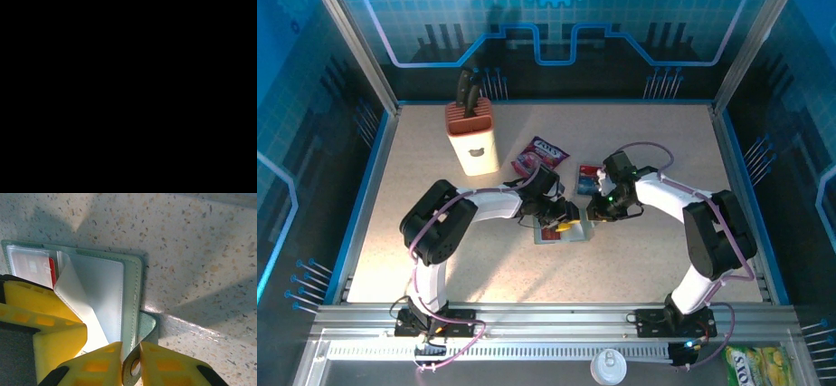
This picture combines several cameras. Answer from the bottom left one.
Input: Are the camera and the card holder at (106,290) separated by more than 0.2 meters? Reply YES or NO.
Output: NO.
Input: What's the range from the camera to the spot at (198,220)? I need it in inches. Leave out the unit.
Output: 3.4
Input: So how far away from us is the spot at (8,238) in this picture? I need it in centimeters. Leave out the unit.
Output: 17.2
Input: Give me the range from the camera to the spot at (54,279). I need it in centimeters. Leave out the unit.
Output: 14.0
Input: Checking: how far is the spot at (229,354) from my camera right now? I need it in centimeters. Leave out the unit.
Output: 10.0
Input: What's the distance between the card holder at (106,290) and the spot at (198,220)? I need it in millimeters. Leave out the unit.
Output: 75
